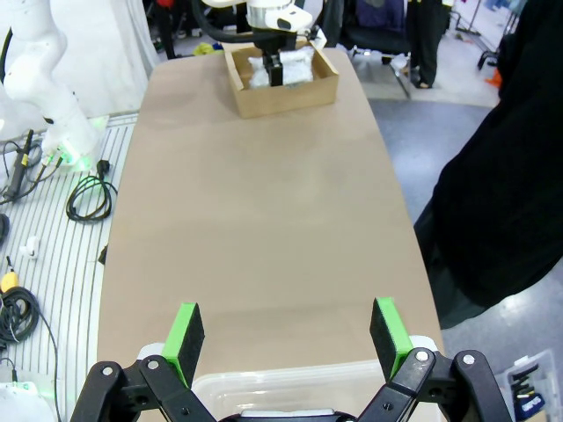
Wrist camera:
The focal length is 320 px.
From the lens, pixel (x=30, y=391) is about 476 mm away.
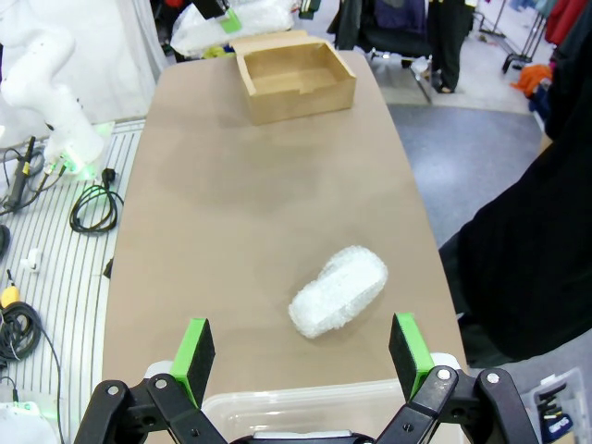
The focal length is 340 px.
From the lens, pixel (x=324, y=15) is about 2740 mm away.
